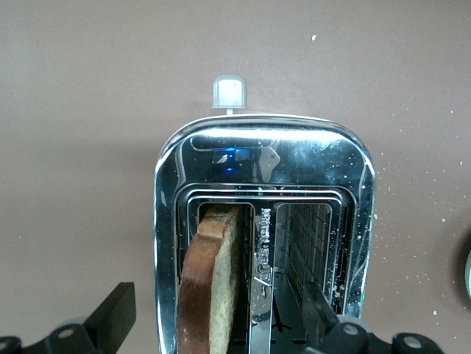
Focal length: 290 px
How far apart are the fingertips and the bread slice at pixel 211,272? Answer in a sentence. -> Measured from the fingertips, the bread slice at pixel 211,272 is 16 millimeters away.
